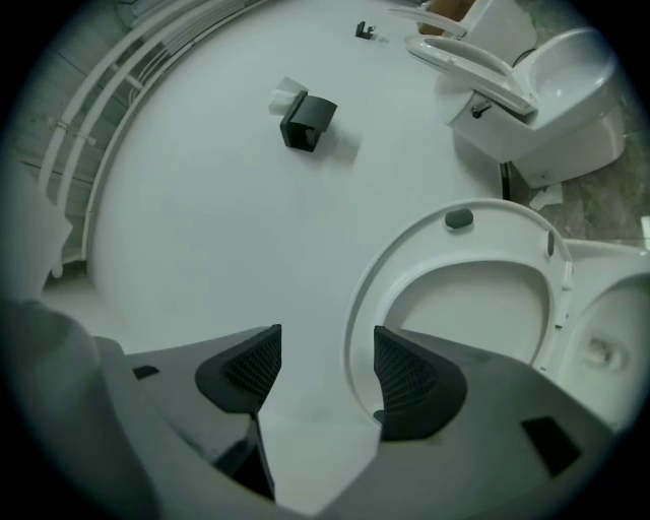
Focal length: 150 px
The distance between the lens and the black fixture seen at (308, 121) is 14.4 in.
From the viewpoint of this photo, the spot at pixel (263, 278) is 18.4 in away.
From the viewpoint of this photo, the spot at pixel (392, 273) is 7.0 in away.
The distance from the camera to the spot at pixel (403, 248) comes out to 6.9 in.
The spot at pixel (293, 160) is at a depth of 18.2 in.
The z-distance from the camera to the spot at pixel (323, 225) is 18.7 in.
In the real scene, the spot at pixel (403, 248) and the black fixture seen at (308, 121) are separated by 18.3 in, point to point.
